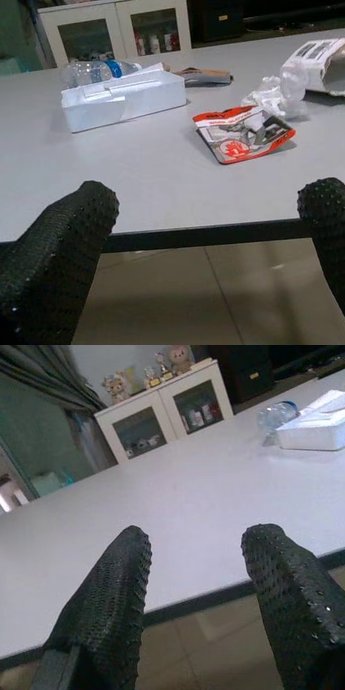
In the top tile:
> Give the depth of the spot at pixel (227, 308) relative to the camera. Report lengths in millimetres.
approximately 849 millimetres
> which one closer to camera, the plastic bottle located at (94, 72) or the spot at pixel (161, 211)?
the spot at pixel (161, 211)
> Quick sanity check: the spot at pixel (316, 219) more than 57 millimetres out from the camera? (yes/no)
yes
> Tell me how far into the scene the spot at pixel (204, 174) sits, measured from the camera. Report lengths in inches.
approximately 10.1 inches
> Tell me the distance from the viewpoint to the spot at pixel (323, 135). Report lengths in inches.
approximately 11.2 inches
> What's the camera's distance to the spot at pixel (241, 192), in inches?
approximately 9.0 inches
